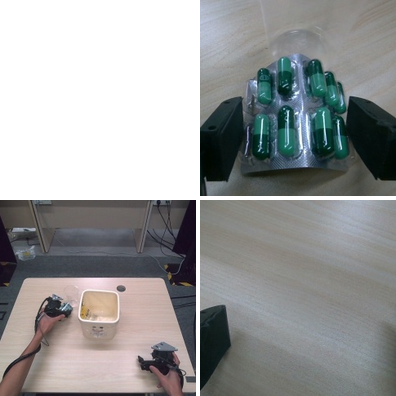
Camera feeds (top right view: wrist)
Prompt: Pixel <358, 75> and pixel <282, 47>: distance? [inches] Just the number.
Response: 2.3

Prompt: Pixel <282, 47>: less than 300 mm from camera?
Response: yes

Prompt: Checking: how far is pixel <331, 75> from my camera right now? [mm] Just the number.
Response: 98

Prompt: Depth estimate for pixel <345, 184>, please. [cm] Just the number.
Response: 9.6

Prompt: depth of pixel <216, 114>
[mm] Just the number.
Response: 72

